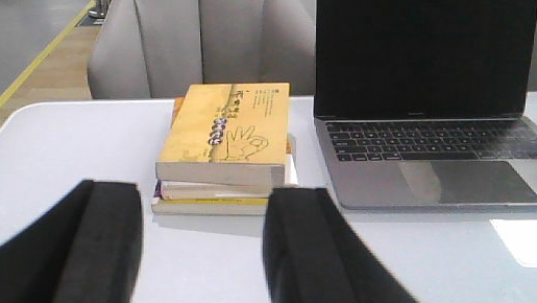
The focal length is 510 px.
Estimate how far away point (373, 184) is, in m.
0.612
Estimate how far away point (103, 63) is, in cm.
100.2
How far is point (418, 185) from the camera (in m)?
0.608
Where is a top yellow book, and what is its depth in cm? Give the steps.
Position in the image: (228, 134)
Edge pixels: (171, 128), (285, 135)
Apparent span = sqrt((285 - 171)^2 + (135 - 128)^2) = 114 px
Real span ≈ 14.3 cm
Depth = focal length * real span / apparent span = 510 * 14.3 / 114 = 64.0 cm
